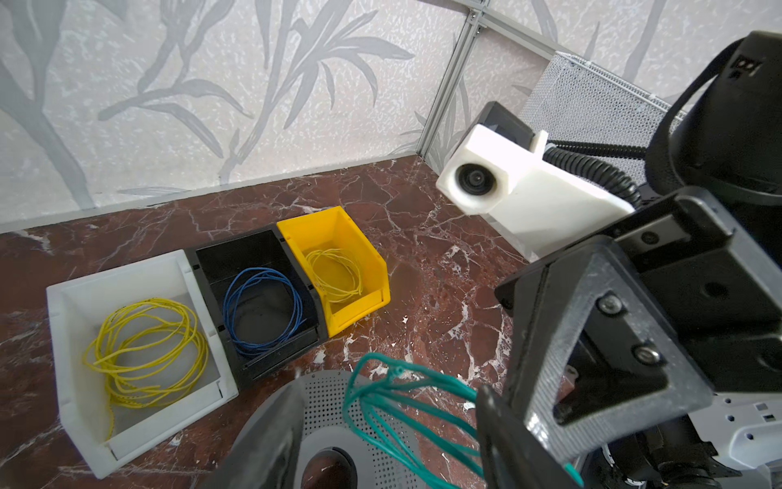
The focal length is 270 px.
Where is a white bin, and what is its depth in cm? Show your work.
Pixel: (82, 299)
Endpoints: (98, 273), (163, 439)
Size in pixels = sqrt((163 - 98)^2 + (439 - 273)^2) = 178 px
Real size ≈ 18.6 cm
Depth = focal length * real size / size in pixels = 270 * 18.6 / 178 = 28.2 cm
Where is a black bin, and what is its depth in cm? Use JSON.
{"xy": [256, 248], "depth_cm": 42.9}
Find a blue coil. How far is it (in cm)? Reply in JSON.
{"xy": [248, 349], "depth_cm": 37.0}
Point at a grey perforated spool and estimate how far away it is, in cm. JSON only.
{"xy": [324, 384], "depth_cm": 31.9}
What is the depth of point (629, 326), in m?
0.11
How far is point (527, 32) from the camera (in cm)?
61.2
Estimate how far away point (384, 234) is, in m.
0.61
